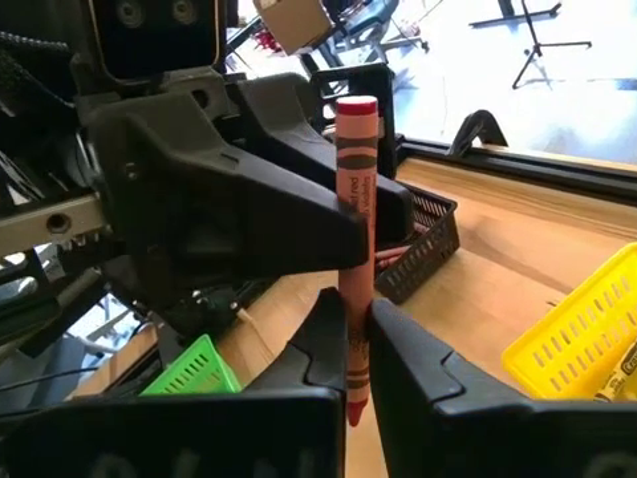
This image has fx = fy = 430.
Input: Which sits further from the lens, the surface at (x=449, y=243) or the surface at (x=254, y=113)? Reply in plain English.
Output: Of the surface at (x=254, y=113) and the surface at (x=449, y=243), the camera is farther from the surface at (x=449, y=243).
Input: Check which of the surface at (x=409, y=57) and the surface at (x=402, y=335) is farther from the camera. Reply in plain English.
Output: Of the surface at (x=409, y=57) and the surface at (x=402, y=335), the one sitting further away is the surface at (x=409, y=57).
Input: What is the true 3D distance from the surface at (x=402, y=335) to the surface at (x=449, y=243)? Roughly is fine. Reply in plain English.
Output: As the crow flies, the surface at (x=402, y=335) to the surface at (x=449, y=243) is 34 centimetres.
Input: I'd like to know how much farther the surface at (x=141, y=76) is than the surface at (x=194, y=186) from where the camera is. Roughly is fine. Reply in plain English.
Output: The surface at (x=141, y=76) is farther from the camera than the surface at (x=194, y=186) by 3 centimetres.
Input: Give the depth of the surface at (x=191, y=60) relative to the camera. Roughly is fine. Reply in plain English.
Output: The camera's distance to the surface at (x=191, y=60) comes out to 16 centimetres.
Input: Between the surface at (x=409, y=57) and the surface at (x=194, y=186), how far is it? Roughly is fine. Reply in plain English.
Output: The vector from the surface at (x=194, y=186) to the surface at (x=409, y=57) has a length of 372 centimetres.
